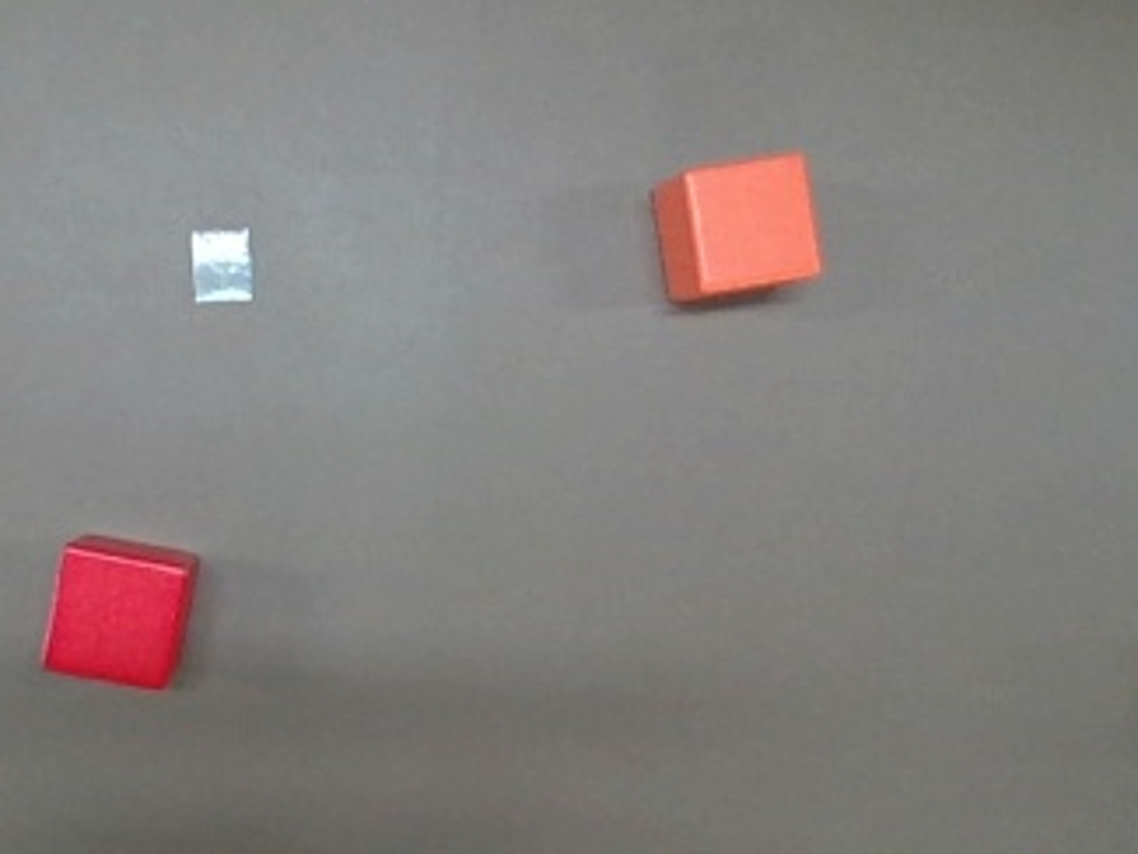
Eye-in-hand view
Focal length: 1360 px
breadth of the orange cube at (740,215) (centimeters):
6
distance from the red block at (120,589) to the orange cube at (740,215) (centimeters):
28
the red block at (120,589) real width (centimeters):
5
